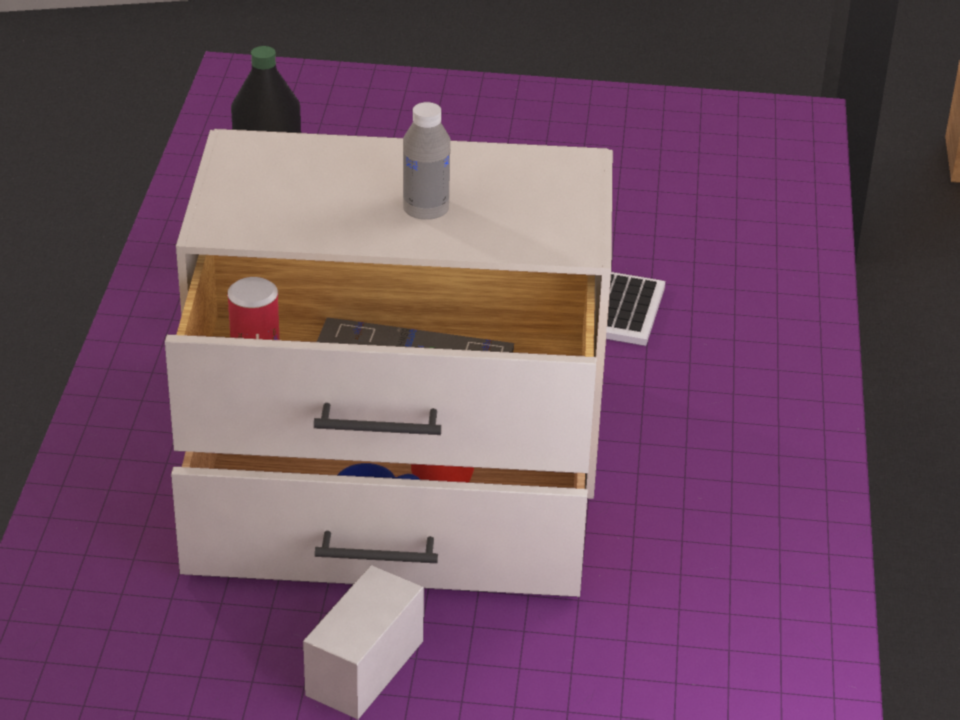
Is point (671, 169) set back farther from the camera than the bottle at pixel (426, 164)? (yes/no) yes
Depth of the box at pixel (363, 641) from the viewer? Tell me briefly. Roughly 2.15 meters.
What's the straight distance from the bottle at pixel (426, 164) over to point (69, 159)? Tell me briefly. About 2.01 meters.
